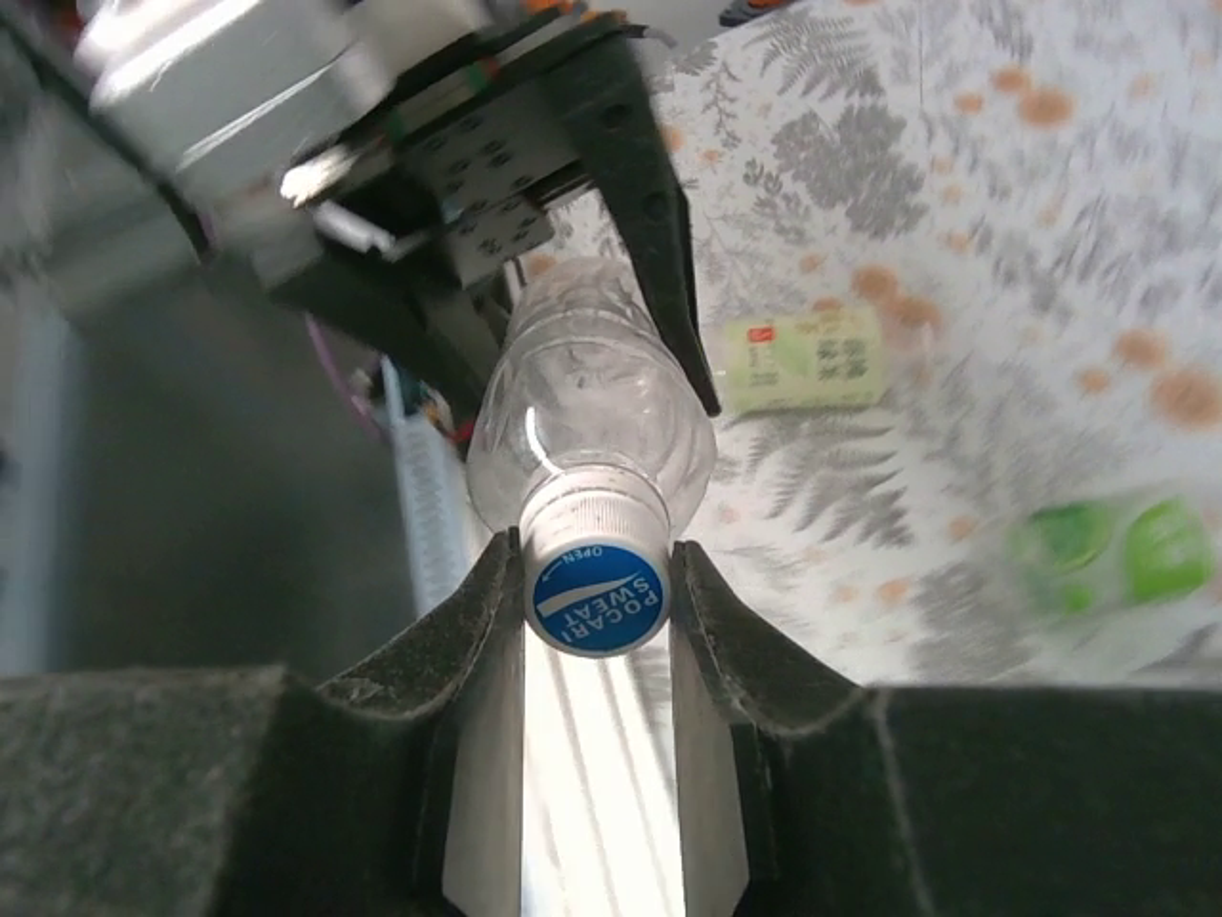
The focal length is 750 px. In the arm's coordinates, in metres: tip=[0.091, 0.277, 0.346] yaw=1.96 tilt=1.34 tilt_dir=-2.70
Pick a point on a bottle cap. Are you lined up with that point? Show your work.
Bottle cap: at (596, 524)
Spot straight below the gripper: (605, 552)
Gap right in the picture ≈ 0.001 m
Gap up in the picture ≈ 0.001 m
Picture right, in the arm's axes = (cos(yaw), sin(yaw)) = (cos(1.96), sin(1.96)) = (-0.379, 0.925)
Picture up, in the arm's axes = (-sin(yaw), cos(yaw)) = (-0.925, -0.379)
Move = gap right · picture right + gap up · picture up = 0.001 · (-0.379, 0.925) + 0.001 · (-0.925, -0.379) = (-0.001, 0.001) m
Goal = tip + move = (0.091, 0.277) + (-0.001, 0.001) = (0.090, 0.278) m
Distance to move = √((-0.001)² + 0.001²) = 0.001 m
Lined up (within 0.02 m)? 0.001 < 0.02, so yes
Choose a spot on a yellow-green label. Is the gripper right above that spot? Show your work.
Yellow-green label: at (787, 362)
Spot straight below the gripper: (605, 552)
Gap right in the picture ≈ 0.047 m
Gap up in the picture ≈ 0.220 m
Picture right, in the arm's axes = (cos(yaw), sin(yaw)) = (cos(1.96), sin(1.96)) = (-0.379, 0.925)
Picture up, in the arm's axes = (-sin(yaw), cos(yaw)) = (-0.925, -0.379)
Move = gap right · picture right + gap up · picture up = 0.047 · (-0.379, 0.925) + 0.220 · (-0.925, -0.379) = (-0.221, -0.040) m
Goal = tip + move = (0.091, 0.277) + (-0.221, -0.040) = (-0.130, 0.237) m
Distance to move = √((-0.221)² + (-0.040)²) = 0.225 m
Lined up (within 0.02 m)? 0.225 ≥ 0.02, so no
